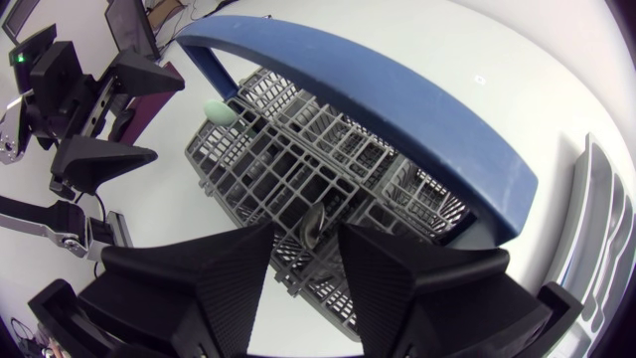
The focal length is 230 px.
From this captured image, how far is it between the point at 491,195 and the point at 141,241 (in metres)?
0.480

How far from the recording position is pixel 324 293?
120 millimetres

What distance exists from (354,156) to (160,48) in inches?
39.77

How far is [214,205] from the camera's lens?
307mm

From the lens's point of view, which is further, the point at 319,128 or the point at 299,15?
the point at 299,15

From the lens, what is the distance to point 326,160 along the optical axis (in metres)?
0.147

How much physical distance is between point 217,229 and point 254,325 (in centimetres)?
14.1

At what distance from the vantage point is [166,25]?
3.003ft

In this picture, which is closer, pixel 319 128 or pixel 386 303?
pixel 386 303

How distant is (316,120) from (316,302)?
0.123 metres

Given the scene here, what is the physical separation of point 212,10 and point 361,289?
1028 mm

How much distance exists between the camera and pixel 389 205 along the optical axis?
5.30 inches

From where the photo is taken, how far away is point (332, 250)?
4.91 inches

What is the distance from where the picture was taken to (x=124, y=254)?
0.047 meters

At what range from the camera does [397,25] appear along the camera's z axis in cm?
35.6

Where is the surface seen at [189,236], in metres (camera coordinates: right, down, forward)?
(-0.182, 0.105, 0.300)

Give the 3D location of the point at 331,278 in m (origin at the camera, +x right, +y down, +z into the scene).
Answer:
(0.014, 0.067, 0.124)

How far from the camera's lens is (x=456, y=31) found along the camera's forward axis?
31.4 cm

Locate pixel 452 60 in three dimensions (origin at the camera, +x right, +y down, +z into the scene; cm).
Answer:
(24.0, -18.0, 29.1)

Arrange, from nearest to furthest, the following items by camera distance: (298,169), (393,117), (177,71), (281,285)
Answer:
1. (393,117)
2. (298,169)
3. (281,285)
4. (177,71)

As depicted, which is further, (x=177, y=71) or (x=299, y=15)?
(x=177, y=71)

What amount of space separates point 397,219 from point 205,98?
1.407 ft

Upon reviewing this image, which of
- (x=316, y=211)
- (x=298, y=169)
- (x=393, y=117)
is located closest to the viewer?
(x=393, y=117)
